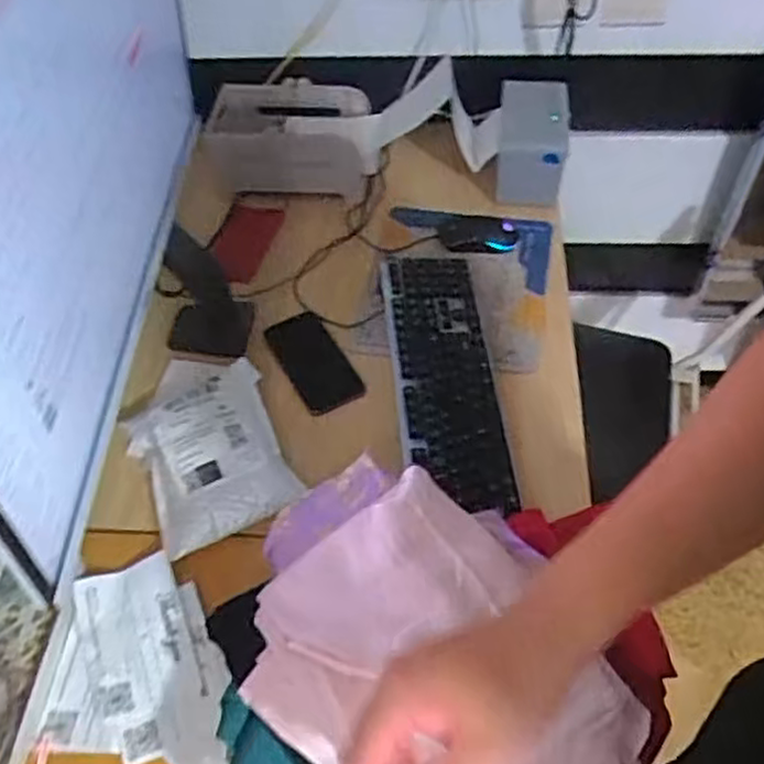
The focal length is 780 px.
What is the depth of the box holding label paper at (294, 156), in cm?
120.2
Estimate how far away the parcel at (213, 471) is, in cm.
86.9
